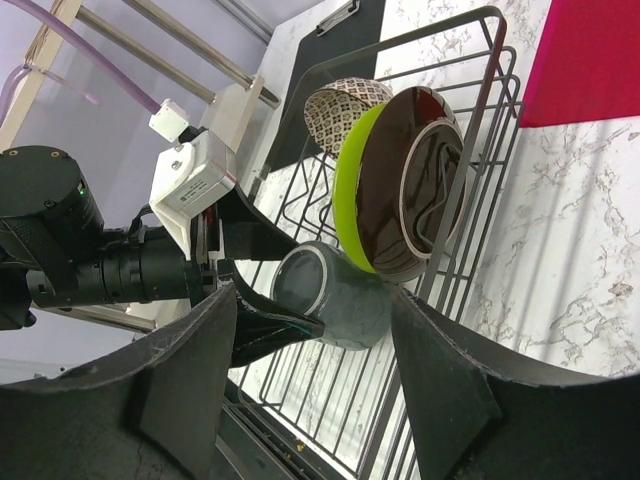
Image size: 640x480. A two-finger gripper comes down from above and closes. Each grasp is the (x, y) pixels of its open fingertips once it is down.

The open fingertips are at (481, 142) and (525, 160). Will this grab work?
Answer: Yes

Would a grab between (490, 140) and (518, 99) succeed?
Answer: No

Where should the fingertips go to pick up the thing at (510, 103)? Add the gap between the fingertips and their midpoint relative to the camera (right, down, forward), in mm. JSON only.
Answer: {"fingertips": [[477, 136], [536, 131]], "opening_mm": 48, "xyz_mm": [153, -88, 318]}

